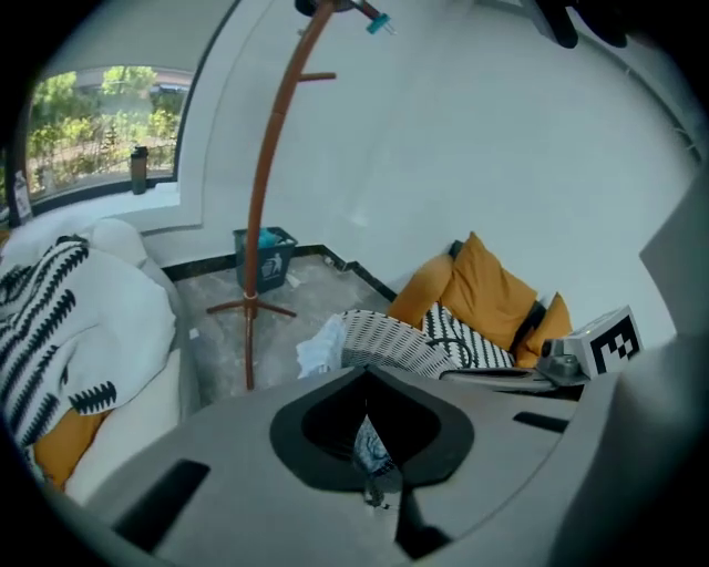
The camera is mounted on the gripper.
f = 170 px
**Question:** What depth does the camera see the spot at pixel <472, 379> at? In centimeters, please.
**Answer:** 12.0 cm

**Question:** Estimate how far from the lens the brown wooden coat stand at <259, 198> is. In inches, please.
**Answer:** 12.6 in

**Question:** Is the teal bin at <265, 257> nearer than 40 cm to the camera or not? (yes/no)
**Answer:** no

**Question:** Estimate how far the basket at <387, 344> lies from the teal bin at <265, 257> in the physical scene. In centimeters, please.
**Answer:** 60.7 cm

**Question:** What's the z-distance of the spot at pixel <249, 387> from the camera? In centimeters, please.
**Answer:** 45.1 cm

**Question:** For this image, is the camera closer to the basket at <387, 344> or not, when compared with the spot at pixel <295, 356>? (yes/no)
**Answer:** yes

